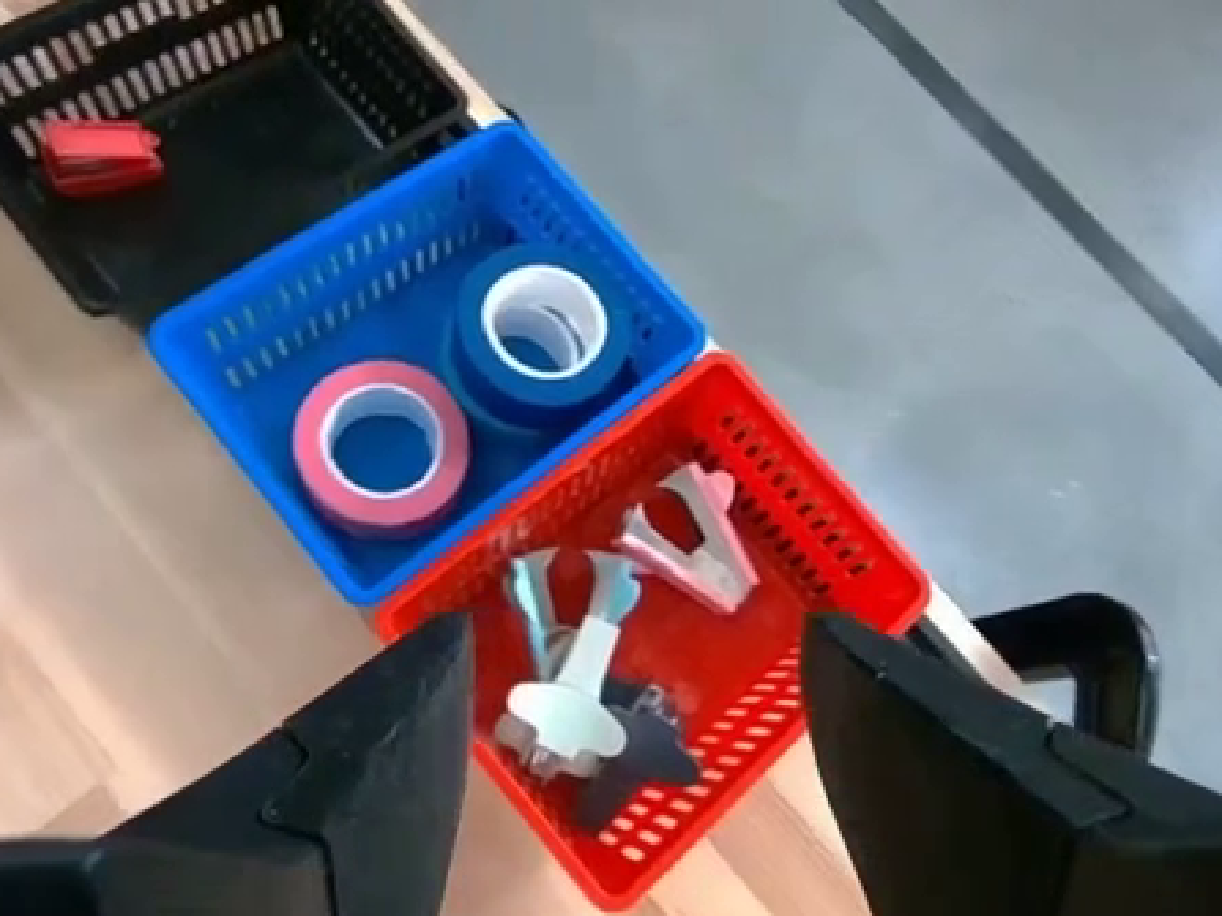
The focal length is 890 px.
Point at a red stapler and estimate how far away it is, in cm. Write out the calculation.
Position in the image: (99, 154)
Edge pixels: (101, 121), (101, 195)
Size in the image = 195 − 121 = 74 px
Real size ≈ 2.6 cm
Depth = focal length × real size ÷ size in the image = 890 × 2.6 ÷ 74 = 31.3 cm
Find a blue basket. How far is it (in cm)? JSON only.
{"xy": [392, 329], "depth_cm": 34.3}
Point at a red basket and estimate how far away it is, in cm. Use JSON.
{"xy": [769, 586], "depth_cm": 34.0}
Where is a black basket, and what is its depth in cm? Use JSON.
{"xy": [195, 110], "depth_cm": 35.9}
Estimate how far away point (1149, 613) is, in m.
1.307
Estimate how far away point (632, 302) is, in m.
0.318
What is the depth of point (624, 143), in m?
1.407
